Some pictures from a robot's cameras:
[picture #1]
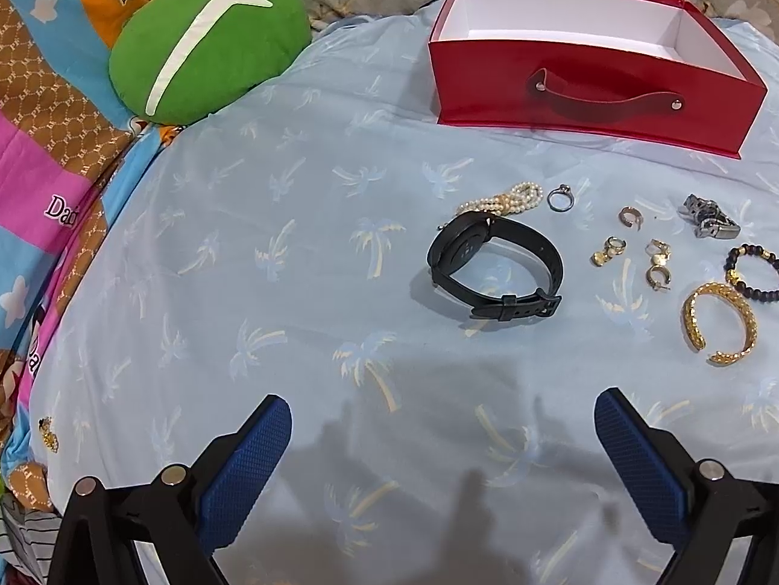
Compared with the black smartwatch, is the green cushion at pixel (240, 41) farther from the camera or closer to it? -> farther
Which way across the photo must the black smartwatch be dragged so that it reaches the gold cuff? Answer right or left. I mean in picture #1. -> right
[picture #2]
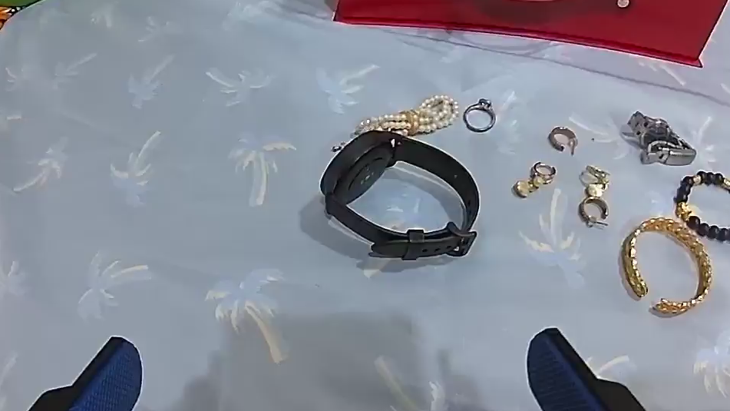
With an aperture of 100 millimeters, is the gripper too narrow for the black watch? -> no
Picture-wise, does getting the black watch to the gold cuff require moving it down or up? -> down
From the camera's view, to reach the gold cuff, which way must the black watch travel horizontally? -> right
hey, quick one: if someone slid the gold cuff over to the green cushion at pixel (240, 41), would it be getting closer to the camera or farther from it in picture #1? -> farther
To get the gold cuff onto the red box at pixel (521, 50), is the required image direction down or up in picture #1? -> up
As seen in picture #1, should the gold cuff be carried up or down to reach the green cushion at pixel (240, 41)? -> up
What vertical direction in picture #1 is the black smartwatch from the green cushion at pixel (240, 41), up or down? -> down
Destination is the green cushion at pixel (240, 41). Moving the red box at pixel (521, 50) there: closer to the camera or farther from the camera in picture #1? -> farther
